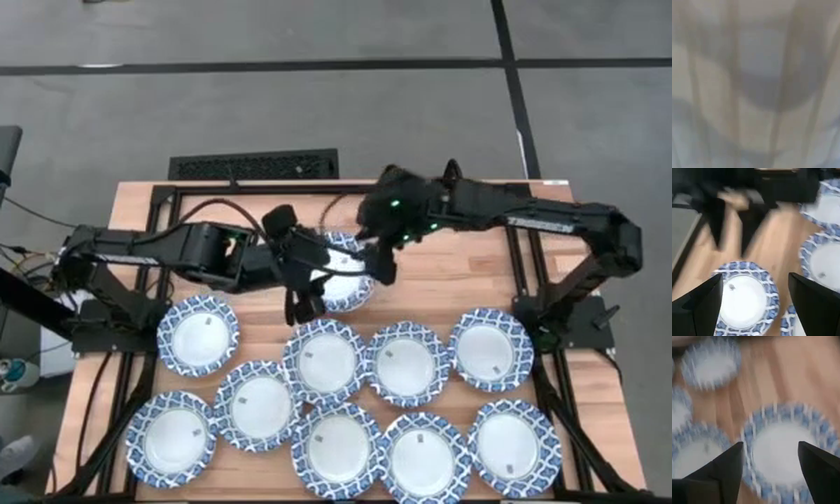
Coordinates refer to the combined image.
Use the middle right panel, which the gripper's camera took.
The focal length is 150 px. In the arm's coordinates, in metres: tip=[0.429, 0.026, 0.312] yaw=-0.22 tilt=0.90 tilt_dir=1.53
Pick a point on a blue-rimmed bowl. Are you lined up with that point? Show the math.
Blue-rimmed bowl: pixel (746, 296)
Where the gripper would land if lowered straight down: (771, 319)
Offset right in the image ≈ -0.060 m
Offset up in the image ≈ 0.061 m
Image right, in the arm's axes = (cos(yaw), sin(yaw)) = (cos(-0.22), sin(-0.22)) = (0.976, -0.218)
Image up, in the arm's axes = (-sin(yaw), cos(yaw)) = (0.218, 0.976)
Move = offset right * image right + offset up * image up = -0.060 * (0.976, -0.218) + 0.061 * (0.218, 0.976) = (-0.045, 0.073) m
Goal = tip + move = (0.429, 0.026) + (-0.045, 0.073) = (0.384, 0.099) m
Length of the move = sqrt((-0.045)^2 + 0.073^2) = 0.086 m
Lined up (within 0.02 m)? 0.086 >= 0.02, so no
